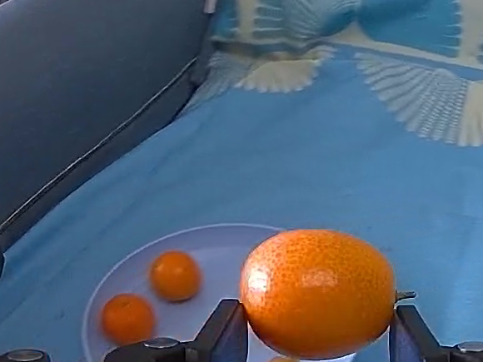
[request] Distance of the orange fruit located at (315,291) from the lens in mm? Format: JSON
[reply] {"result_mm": 127}
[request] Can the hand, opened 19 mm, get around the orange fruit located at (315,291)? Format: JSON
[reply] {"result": false}
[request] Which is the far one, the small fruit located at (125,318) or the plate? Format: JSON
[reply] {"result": "plate"}
